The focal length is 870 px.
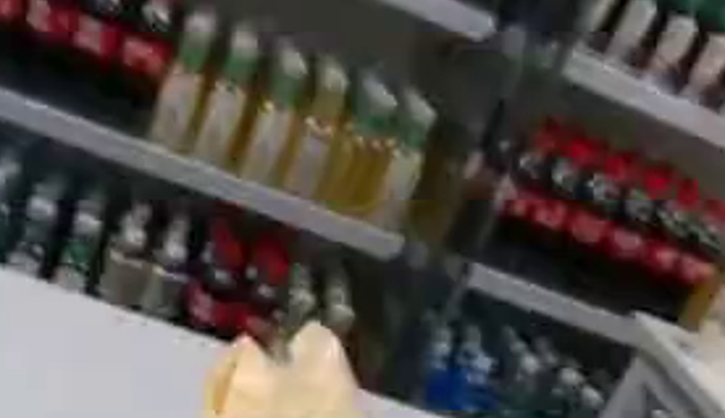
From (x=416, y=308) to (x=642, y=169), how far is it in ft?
1.587

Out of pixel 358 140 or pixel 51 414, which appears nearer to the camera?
pixel 51 414

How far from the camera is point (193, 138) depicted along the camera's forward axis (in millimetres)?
1337

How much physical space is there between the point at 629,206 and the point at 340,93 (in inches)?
20.66

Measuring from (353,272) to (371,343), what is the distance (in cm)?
18.0

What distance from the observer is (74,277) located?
4.389 ft

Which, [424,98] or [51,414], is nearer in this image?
[51,414]

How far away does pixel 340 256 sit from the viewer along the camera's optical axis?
5.241 ft

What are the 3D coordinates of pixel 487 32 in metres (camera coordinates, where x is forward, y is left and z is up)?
(1.386, -0.187, 0.264)

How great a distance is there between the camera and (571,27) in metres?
1.266

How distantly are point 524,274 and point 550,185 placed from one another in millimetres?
153

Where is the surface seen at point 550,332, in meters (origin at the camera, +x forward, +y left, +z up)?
(1.662, -0.354, -0.238)

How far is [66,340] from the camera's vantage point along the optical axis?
0.524 metres

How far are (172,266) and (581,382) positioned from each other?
753 mm

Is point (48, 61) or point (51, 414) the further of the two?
point (48, 61)

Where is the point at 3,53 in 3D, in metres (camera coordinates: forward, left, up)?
(1.300, 0.539, 0.230)

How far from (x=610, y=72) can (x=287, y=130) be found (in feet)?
1.678

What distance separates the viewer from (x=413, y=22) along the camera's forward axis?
63.83 inches

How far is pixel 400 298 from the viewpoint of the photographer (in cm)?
137.6

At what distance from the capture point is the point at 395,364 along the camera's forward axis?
54.81 inches

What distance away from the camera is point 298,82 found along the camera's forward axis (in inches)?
53.55
